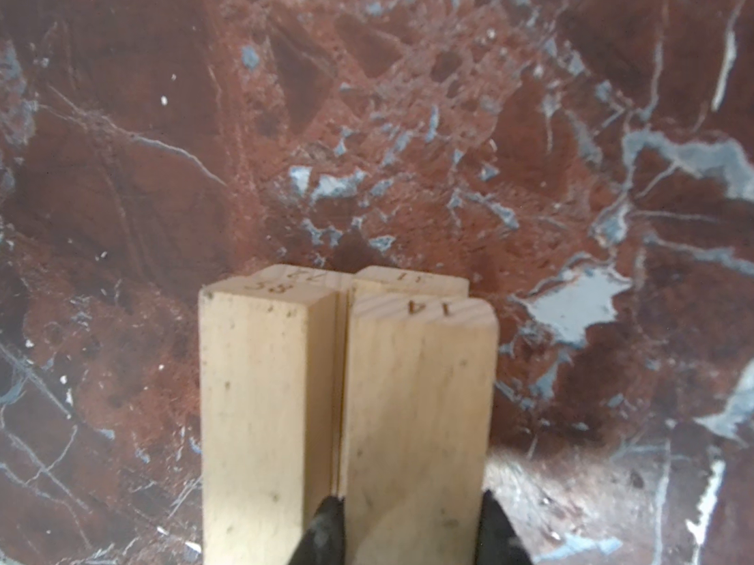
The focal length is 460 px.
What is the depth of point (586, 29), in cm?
9.5
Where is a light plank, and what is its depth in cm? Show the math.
Location: (422, 342)
Endpoints: (345, 475), (481, 483)
Span in the image = sqrt((481 - 345)^2 + (483 - 475)^2) = 136 px
Real span ≈ 2.4 cm
Depth = focal length * real span / span in the image = 460 * 2.4 / 136 = 8.1 cm
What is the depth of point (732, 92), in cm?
9.1
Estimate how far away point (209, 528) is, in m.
0.102
